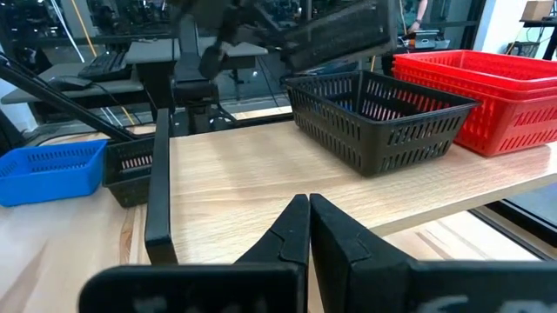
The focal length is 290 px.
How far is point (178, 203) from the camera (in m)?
0.20
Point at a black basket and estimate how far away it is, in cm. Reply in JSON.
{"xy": [366, 107], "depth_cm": 34.5}
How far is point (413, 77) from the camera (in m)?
0.30
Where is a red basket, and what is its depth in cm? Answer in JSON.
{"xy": [509, 125], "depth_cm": 22.6}
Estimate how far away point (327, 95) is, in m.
0.34
